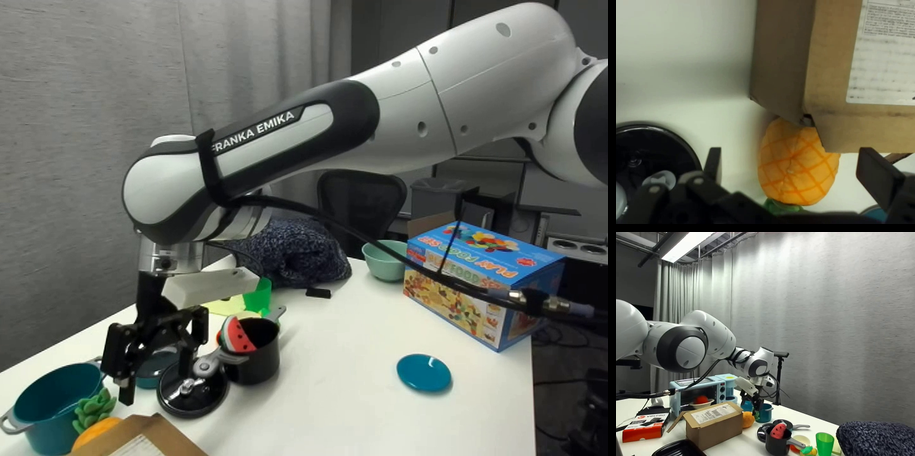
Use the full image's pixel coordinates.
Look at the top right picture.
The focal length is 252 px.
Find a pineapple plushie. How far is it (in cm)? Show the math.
Location: (797, 168)
Edges: (758, 153), (835, 176)
Apparent span = sqrt((835 - 758)**2 + (176 - 153)**2) = 80 px
True span ~ 7.7 cm
Distance from the camera = focal length * true span / apparent span = 252 * 7.7 / 80 = 24.3 cm
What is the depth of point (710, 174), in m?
0.126
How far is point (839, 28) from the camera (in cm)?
15.8
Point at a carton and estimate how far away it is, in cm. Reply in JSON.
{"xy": [834, 83], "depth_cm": 16.7}
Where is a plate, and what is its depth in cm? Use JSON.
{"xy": [662, 151], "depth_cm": 24.2}
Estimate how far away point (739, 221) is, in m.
0.084
